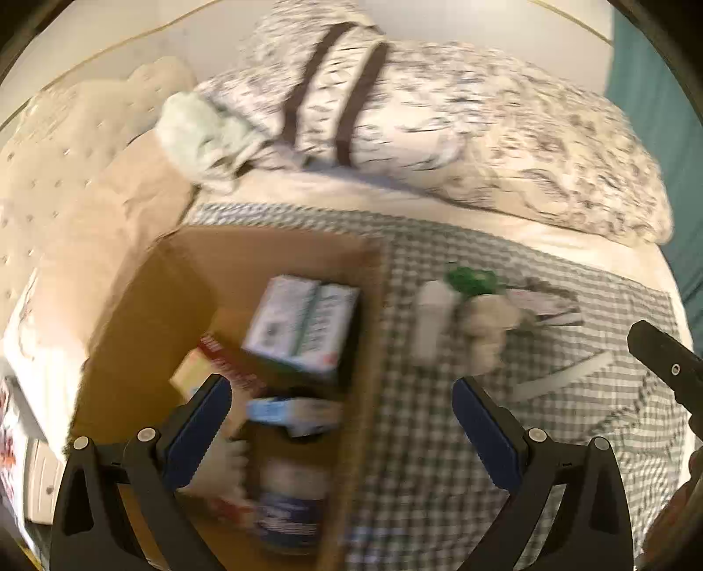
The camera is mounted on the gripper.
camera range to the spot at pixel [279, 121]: 36 centimetres
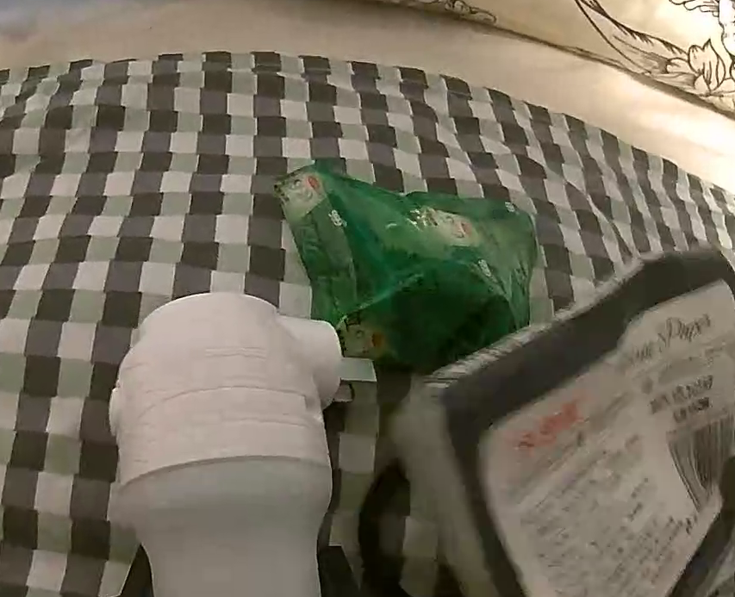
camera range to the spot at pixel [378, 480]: 12 centimetres
